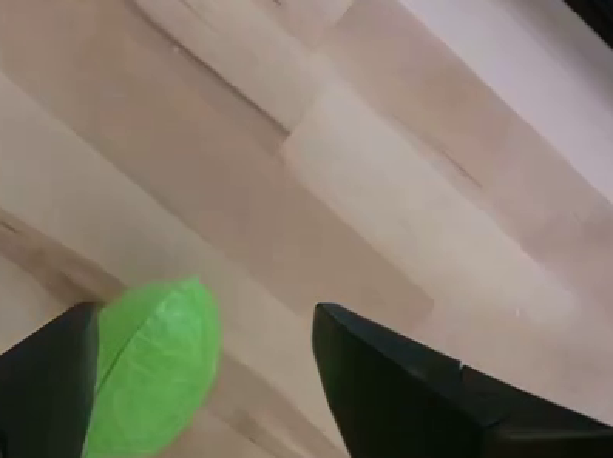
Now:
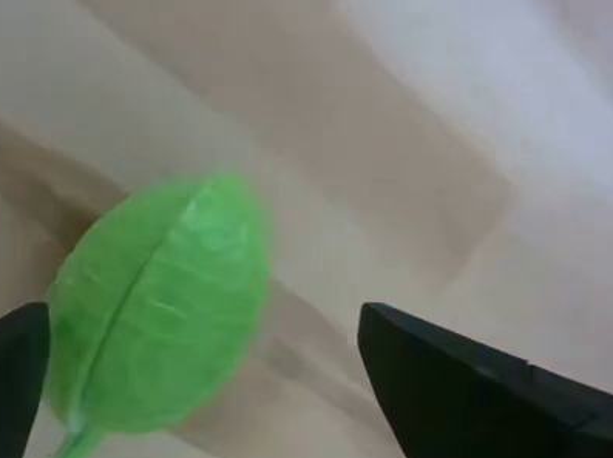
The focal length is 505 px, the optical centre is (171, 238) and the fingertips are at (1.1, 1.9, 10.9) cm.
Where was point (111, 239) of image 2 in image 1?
[111, 321]
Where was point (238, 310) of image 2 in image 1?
[190, 375]
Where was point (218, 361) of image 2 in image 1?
[177, 410]
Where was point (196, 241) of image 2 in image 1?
[164, 326]
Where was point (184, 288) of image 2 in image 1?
[154, 357]
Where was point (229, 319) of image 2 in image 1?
[184, 381]
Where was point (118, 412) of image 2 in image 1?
[106, 438]
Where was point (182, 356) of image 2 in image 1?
[152, 404]
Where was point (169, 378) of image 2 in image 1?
[142, 417]
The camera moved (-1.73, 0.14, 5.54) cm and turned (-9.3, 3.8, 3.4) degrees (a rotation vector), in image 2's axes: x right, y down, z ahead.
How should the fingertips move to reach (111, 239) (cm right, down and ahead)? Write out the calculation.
Same point in image 1: (111, 321)
Lens distortion: small
With the camera's turn undone = (111, 321) rotated by (9.3, -3.8, -3.4) degrees = (80, 243)
Shift in x = 80 − 111 = -31 px
Pixels from centre = 80 − 171 = -91 px
Depth = (focal length × move right − pixels from centre × move ahead) / shift = (505 × (-1.73) − (-91) × 5.54) / (-31) = (-873.65 − (-504.14)) / (-31) = -369.51 / (-31) = 11.9 cm
Right of the camera = (x − centre x) × depth / focal length = (111 − 171) × 11.9 / 505 = -1.4 cm
Down from the camera = (y − centre y) × depth / focal length = (239 − 238) × 11.9 / 505 = 0.0 cm
Offset = (right, down, depth) − fingertips = (-1.4, 0.0, 11.9) − (1.1, 1.9, 10.9) = (-2.5, -1.9, 1.0) cm
Between the fingers? no
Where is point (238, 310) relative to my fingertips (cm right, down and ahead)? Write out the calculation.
Same point in image 1: (190, 375)
Lens distortion: small
With the camera's turn undone = (190, 375) rotated by (9.3, -3.8, -3.4) degrees = (162, 290)
Shift in x = 162 − 238 = -76 px
Pixels from centre = 162 − 171 = -9 px
Depth = (focal length × move right − pixels from centre × move ahead) / shift = (505 × (-1.73) − (-9) × 5.54) / (-76) = (-873.65 − (-49.86)) / (-76) = -823.79 / (-76) = 10.8 cm
Right of the camera = (x − centre x) × depth / focal length = (238 − 171) × 10.8 / 505 = 1.4 cm
Down from the camera = (y − centre y) × depth / focal length = (310 − 238) × 10.8 / 505 = 1.5 cm
Offset = (right, down, depth) − fingertips = (1.4, 1.5, 10.8) − (1.1, 1.9, 10.9) = (0.3, -0.4, -0.1) cm
Between the fingers? yes
